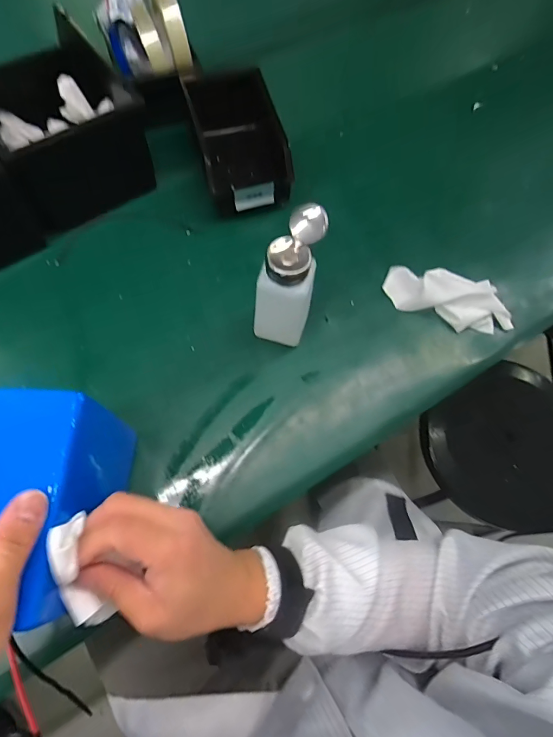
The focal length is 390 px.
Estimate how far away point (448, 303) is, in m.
0.446
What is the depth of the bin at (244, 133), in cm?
49.4
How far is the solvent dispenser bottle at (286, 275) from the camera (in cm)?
38.3
